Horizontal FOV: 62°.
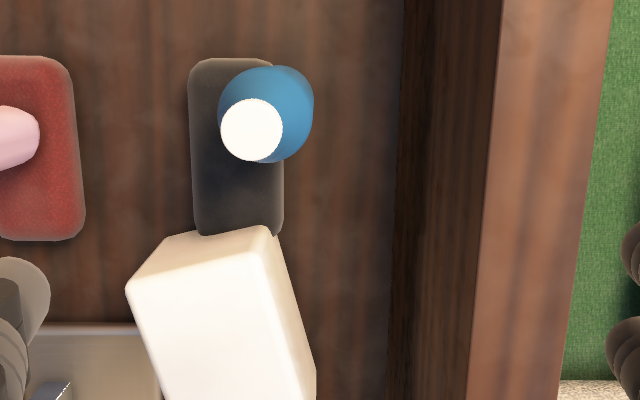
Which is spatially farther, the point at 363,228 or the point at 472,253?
the point at 363,228

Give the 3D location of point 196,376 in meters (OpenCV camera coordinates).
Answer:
(-0.107, 0.153, 0.459)

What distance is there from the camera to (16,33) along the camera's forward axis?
511mm

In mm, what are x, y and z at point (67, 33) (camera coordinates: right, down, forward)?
(-243, -160, 511)

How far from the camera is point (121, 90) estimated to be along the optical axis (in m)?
0.525

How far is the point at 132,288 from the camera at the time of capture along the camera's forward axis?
1.442 feet

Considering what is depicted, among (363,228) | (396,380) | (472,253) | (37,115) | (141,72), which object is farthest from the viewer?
(396,380)

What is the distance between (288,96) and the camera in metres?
0.348

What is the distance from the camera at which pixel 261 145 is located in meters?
0.298

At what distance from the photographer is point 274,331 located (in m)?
0.450

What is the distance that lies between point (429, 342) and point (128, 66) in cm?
40.0

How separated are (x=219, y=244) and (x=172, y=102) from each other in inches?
6.15

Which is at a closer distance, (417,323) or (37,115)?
(37,115)

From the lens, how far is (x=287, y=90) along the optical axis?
0.351m

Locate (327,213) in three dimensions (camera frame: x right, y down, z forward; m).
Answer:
(0.008, 0.014, 0.558)

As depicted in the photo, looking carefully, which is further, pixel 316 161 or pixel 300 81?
pixel 316 161

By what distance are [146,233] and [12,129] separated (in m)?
0.177

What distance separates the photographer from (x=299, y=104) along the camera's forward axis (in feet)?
1.169

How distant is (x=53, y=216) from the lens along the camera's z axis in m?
0.507

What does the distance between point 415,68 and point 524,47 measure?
0.930ft

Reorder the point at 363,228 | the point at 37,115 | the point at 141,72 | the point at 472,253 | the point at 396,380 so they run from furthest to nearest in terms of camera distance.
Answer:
the point at 396,380
the point at 363,228
the point at 141,72
the point at 37,115
the point at 472,253

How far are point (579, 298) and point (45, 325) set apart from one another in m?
0.692

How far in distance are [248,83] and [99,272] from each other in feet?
1.096
